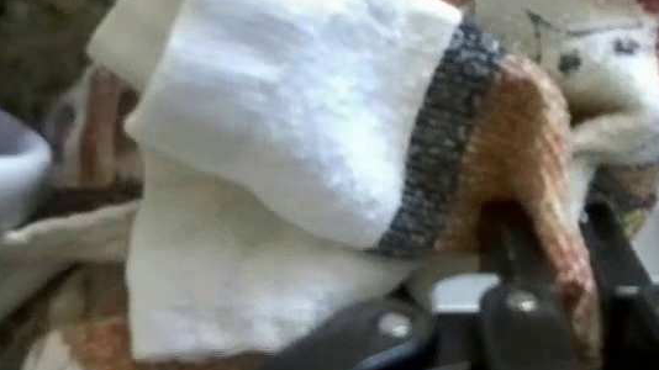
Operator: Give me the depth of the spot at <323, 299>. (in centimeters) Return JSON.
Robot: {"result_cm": 15.1}
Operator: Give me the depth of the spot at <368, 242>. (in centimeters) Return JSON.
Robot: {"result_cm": 14.8}
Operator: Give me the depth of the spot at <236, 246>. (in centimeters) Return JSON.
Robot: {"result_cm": 15.4}
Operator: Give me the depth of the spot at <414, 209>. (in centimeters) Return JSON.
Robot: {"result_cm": 14.7}
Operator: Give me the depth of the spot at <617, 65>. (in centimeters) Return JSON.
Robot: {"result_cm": 14.4}
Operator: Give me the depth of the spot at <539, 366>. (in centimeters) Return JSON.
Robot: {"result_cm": 10.4}
